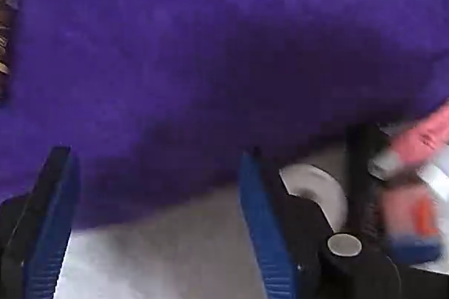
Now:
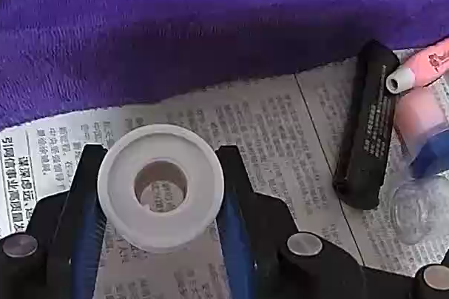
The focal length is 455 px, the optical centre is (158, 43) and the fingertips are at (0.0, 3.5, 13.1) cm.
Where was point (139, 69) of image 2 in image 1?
[123, 193]
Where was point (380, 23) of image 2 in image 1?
[371, 97]
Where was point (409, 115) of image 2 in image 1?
[396, 203]
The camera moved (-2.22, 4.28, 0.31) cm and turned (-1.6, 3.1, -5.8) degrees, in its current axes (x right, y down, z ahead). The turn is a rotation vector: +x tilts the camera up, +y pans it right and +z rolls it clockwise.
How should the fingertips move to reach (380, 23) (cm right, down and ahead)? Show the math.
Same point in image 1: (371, 97)
Lens distortion: too large to triangulate
Depth by eye ≈ 18.0 cm
Right of the camera ≈ 9.6 cm
Down from the camera ≈ -0.9 cm
From the fingertips = (right, down, depth) - fingertips = (9.6, -0.9, 18.0) - (0.0, 3.5, 13.1) = (9.6, -4.4, 4.9) cm
Between the fingers? no
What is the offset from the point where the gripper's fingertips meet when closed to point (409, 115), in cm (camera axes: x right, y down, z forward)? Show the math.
Same point in image 1: (396, 203)
Lens distortion: too large to triangulate
Depth by eye ≈ 16.6 cm
Right of the camera ≈ 10.3 cm
Down from the camera ≈ 3.0 cm
From the fingertips = (right, down, depth) - fingertips = (10.3, 3.0, 16.6) - (0.0, 3.5, 13.1) = (10.3, -0.5, 3.5) cm
Between the fingers? no
